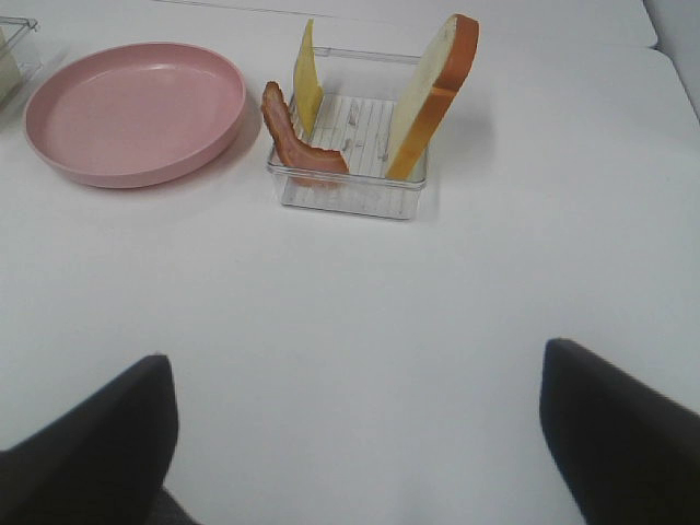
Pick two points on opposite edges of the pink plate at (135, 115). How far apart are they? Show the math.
Real span ≈ 19.8 cm
Opposite edges: (28, 137), (245, 93)
Span in pixels = sqrt((245 - 28)^2 + (137 - 93)^2) = 221 px
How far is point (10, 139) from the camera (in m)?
0.531
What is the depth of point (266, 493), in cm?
32.9
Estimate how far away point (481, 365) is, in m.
0.385
